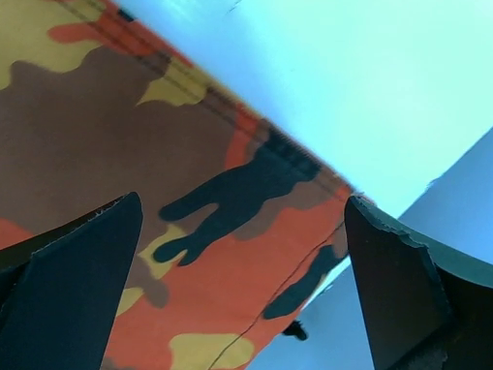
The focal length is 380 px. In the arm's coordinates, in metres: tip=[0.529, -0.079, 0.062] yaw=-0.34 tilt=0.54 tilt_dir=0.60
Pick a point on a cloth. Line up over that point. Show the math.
Cloth: at (76, 108)
Where the gripper would land: (216, 156)
Error right in the picture ≈ -0.058 m
Error up in the picture ≈ 0.030 m
Picture right, in the arm's axes = (cos(yaw), sin(yaw)) = (cos(-0.34), sin(-0.34)) = (0.943, -0.333)
Picture up, in the arm's axes = (-sin(yaw), cos(yaw)) = (0.333, 0.943)
Move = error right × picture right + error up × picture up = -0.058 × (0.943, -0.333) + 0.030 × (0.333, 0.943) = (-0.045, 0.048) m
Target = tip + move = (0.529, -0.079) + (-0.045, 0.048) = (0.484, -0.031) m
Distance to move = √((-0.045)² + 0.048²) = 0.066 m
Already lined up (within 0.02 m)? 0.066 ≥ 0.02, so no
